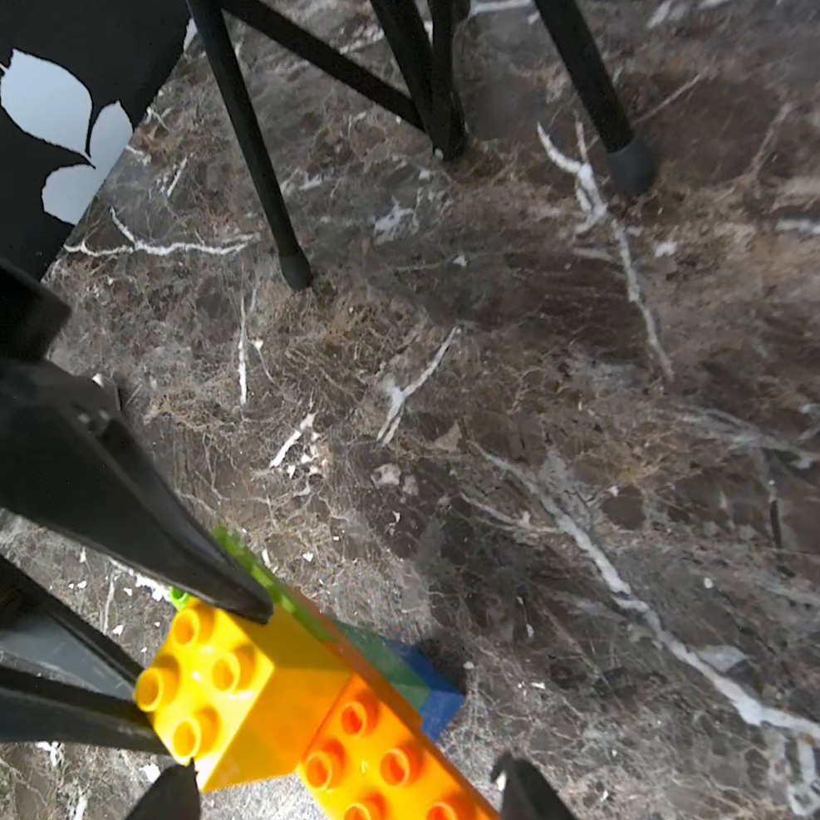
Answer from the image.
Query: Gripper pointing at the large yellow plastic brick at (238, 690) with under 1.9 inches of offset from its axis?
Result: yep
